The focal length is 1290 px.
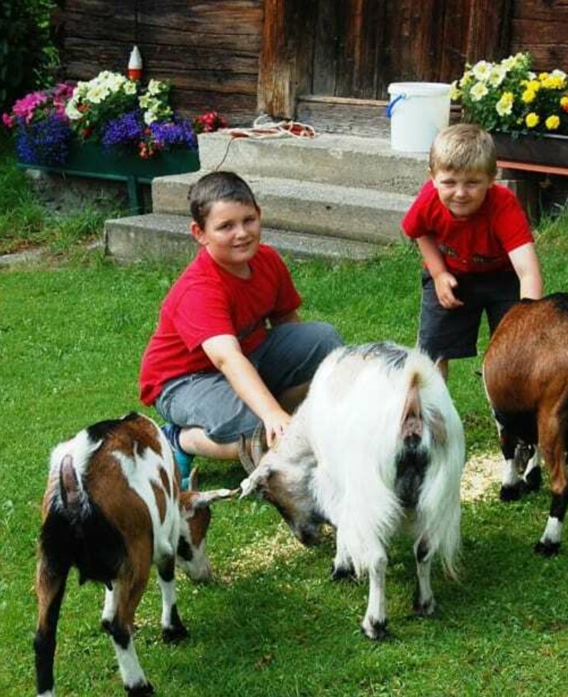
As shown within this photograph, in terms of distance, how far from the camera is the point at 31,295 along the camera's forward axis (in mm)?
9099

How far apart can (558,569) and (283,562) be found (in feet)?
3.21

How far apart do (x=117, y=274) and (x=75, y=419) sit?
3215 millimetres

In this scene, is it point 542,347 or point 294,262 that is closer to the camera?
point 542,347

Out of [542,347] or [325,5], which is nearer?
[542,347]

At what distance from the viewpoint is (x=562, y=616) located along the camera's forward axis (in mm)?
4076

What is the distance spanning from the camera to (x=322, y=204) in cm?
936

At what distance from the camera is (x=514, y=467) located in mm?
4984

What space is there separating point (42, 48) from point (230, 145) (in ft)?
12.2

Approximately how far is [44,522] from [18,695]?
1.93 ft

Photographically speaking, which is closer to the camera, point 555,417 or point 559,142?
point 555,417

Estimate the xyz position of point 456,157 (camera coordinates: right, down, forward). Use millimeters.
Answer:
(680, -750, 5073)

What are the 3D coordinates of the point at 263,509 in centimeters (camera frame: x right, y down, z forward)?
(-8, 64, 519)

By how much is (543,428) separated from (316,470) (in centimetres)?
82

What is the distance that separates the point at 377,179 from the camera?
968 centimetres

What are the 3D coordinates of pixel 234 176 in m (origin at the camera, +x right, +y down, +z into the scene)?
(-0.19, -0.67, 5.03)

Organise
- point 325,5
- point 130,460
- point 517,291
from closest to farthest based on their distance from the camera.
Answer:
point 130,460
point 517,291
point 325,5

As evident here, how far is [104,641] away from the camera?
13.7 feet

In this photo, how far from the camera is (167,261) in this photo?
31.5 feet

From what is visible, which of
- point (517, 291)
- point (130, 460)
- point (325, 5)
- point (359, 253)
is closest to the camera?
point (130, 460)

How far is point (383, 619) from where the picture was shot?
13.2 feet

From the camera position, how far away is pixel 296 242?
30.2 feet

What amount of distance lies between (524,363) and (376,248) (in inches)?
180
